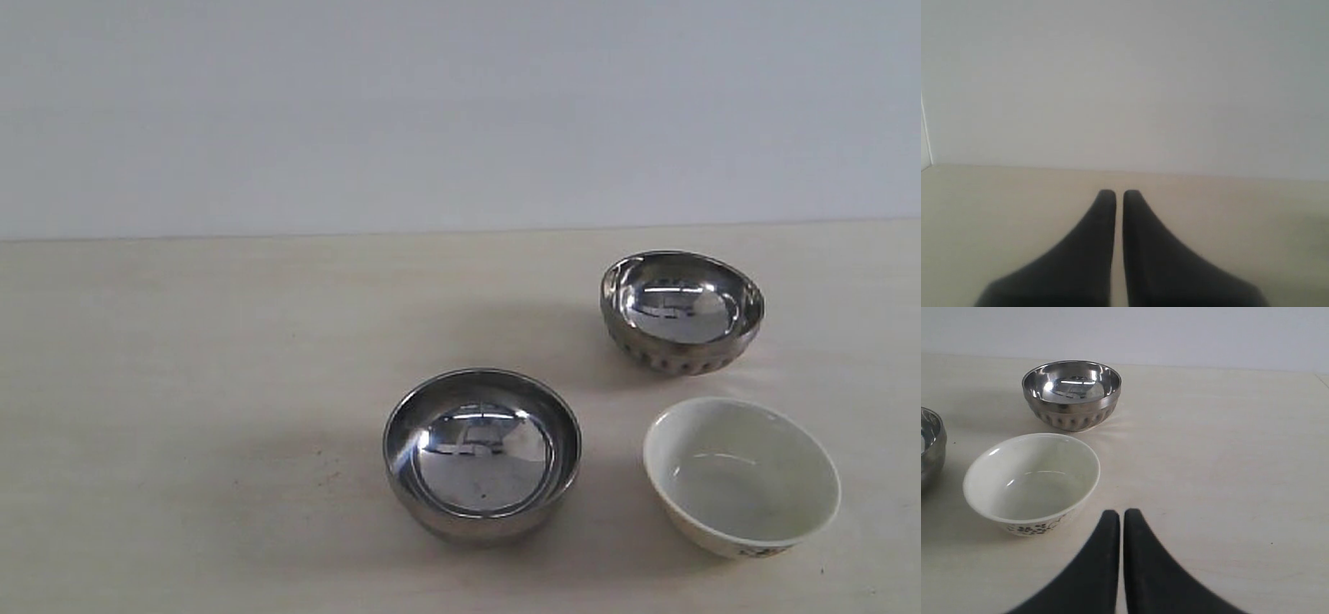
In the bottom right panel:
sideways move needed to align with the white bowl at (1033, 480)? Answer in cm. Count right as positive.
-10.3
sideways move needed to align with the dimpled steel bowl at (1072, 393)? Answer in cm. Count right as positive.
-7.4
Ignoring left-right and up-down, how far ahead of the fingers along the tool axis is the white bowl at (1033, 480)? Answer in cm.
23.0
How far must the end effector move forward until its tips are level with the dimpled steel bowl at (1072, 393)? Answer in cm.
37.5
